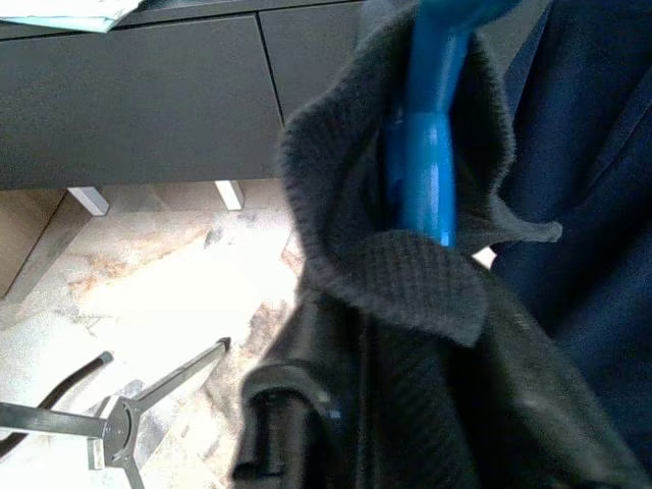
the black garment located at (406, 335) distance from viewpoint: 5.8 cm
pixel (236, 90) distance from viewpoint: 68.5 cm
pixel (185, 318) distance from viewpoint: 94.7 cm
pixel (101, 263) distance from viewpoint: 107.4 cm
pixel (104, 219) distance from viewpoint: 116.7 cm
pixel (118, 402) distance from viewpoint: 53.4 cm
